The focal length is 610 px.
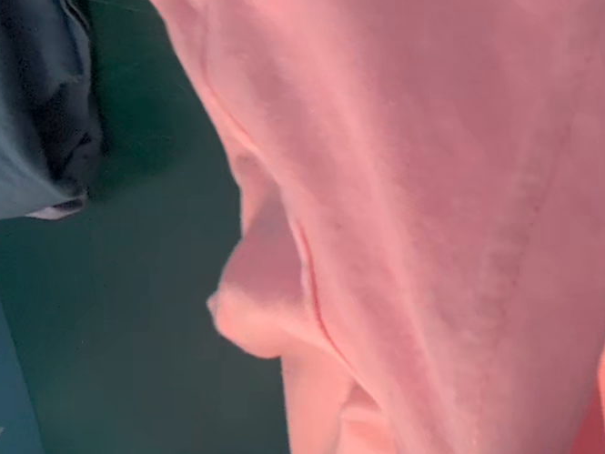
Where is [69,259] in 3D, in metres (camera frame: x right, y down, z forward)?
(-0.138, 0.018, 0.454)

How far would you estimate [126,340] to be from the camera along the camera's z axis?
0.42m

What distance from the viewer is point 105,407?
0.48 m

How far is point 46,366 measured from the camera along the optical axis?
568 mm

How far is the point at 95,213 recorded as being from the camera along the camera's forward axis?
1.301ft

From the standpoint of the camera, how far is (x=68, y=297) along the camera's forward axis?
47.9 centimetres

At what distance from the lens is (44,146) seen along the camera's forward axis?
1.138 feet

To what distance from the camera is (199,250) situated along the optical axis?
1.010 feet

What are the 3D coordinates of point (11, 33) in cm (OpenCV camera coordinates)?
(-12.7, -8.6, 33.6)

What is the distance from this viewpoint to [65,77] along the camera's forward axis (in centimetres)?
33.3

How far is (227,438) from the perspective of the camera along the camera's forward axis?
0.34 m
